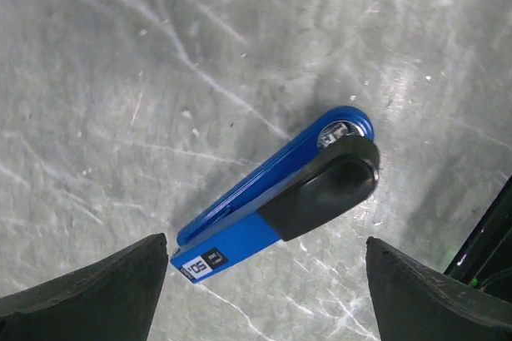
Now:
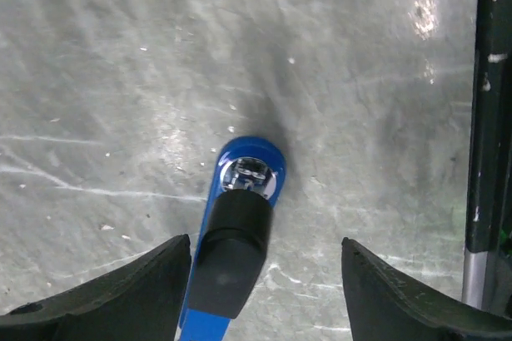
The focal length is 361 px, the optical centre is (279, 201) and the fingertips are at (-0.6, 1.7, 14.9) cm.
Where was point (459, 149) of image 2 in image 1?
[481, 205]
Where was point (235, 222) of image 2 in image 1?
[371, 159]
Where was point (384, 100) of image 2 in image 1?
[462, 143]
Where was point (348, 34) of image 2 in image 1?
[473, 84]
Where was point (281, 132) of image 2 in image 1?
[384, 123]
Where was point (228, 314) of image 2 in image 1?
[287, 235]
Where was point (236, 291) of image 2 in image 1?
[323, 215]
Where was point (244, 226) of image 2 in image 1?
[373, 166]
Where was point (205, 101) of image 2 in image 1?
[351, 66]
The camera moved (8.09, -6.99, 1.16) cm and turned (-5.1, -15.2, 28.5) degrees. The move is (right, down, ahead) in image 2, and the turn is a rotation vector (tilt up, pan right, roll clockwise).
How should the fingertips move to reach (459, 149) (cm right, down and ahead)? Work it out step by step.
In image 1: (481, 205)
Lens distortion: small
Corrected for the turn = (481, 205) rotated by (5.1, 15.2, -28.5) degrees = (595, 25)
Parallax in x = 595 − 459 = 136 px
Pixels from centre = 595 − 279 = 316 px
Depth = (focal length × move right − pixels from centre × move ahead) ÷ parallax = (361 × 8.09 − 316 × 1.16) ÷ 136 = (2920.49 − 366.56) ÷ 136 = 2553.93 ÷ 136 = 18.8 cm
Right of the camera = (x − centre x) × depth ÷ focal length = (459 − 279) × 18.8 ÷ 361 = 9.4 cm
Down from the camera = (y − centre y) × depth ÷ focal length = (149 − 201) × 18.8 ÷ 361 = -2.7 cm
Offset = (right, down, depth) − fingertips = (9.4, -2.7, 18.8) − (-0.6, 1.7, 14.9) = (10.0, -4.4, 3.9) cm
Between the fingers? no
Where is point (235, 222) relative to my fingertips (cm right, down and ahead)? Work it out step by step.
In image 1: (371, 159)
Lens distortion: small
Corrected for the turn = (371, 159) rotated by (5.1, 15.2, -28.5) degrees = (437, 52)
Parallax in x = 437 − 235 = 202 px
Pixels from centre = 437 − 279 = 158 px
Depth = (focal length × move right − pixels from centre × move ahead) ÷ parallax = (361 × 8.09 − 158 × 1.16) ÷ 202 = (2920.49 − 183.28) ÷ 202 = 2737.21 ÷ 202 = 13.6 cm
Right of the camera = (x − centre x) × depth ÷ focal length = (235 − 279) × 13.6 ÷ 361 = -1.7 cm
Down from the camera = (y − centre y) × depth ÷ focal length = (222 − 201) × 13.6 ÷ 361 = 0.8 cm
Offset = (right, down, depth) − fingertips = (-1.7, 0.8, 13.6) − (-0.6, 1.7, 14.9) = (-1.1, -0.9, -1.3) cm
Between the fingers? maybe
